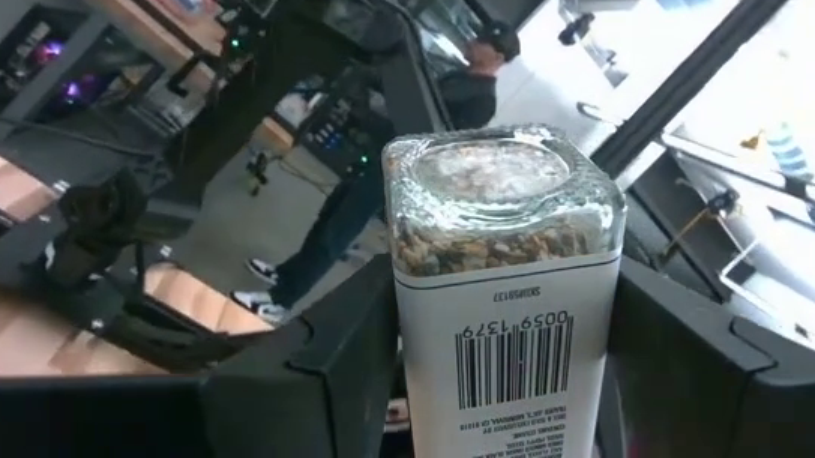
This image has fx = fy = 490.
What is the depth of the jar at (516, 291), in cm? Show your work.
Physical span ~ 4.0 cm
Edge pixels: (396, 291), (614, 291)
Span in the image = 614 - 396 = 218 px
Depth = focal length * physical span / span in the image = 490 * 4.0 / 218 = 9.0 cm
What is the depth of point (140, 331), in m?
0.51
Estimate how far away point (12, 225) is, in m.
0.49
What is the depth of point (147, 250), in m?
0.63
